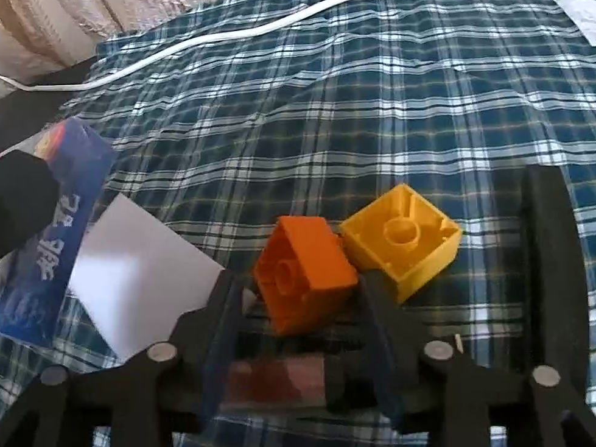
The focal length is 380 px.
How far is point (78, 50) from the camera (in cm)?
40.3
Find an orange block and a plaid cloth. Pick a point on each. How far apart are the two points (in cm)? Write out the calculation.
Orange block: at (304, 273), depth ≈ 11.5 cm
Plaid cloth: at (439, 94), depth ≈ 19.2 cm
Difference in the image plane ≈ 10.8 cm
Depth difference = 19.2 - 11.5 = 7.7 cm
Total distance = √(difference in the image plane² + depth difference²) = √(10.8² + 7.7²) = 13.3 cm
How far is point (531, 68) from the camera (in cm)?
18.5
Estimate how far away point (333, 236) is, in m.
0.131
